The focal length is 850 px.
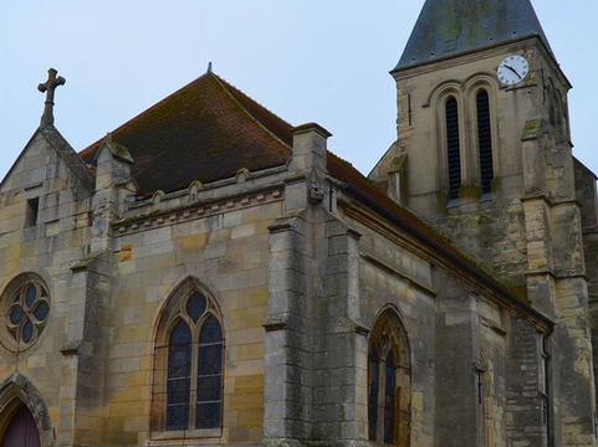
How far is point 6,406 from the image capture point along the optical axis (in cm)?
1828

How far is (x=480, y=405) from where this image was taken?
18.7 meters

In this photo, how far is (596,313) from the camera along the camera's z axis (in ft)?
97.3

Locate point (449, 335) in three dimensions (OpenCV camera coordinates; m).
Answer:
(3.41, 2.55, 19.12)

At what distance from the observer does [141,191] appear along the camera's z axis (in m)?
18.1

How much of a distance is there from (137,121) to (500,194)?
531 inches

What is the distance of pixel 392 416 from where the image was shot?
678 inches

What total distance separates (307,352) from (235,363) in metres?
1.45

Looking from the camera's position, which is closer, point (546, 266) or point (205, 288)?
point (205, 288)

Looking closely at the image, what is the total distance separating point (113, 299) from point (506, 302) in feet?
36.6

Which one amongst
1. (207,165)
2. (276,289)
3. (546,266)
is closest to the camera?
(276,289)

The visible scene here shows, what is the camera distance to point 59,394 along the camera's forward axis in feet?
55.2

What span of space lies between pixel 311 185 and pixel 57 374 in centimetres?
674

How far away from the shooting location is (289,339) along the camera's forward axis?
14067 millimetres

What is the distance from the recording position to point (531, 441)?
2195cm

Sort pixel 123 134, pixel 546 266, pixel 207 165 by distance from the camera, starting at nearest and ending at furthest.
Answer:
pixel 207 165
pixel 123 134
pixel 546 266

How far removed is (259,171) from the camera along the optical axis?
1601 centimetres

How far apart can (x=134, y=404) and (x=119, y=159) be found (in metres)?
5.24

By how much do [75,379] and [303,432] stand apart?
4.83 meters

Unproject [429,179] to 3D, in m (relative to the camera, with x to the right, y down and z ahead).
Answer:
(4.76, -1.60, 30.97)

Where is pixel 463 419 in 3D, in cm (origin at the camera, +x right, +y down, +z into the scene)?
(356, 425, 1821)

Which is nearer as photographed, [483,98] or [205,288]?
[205,288]
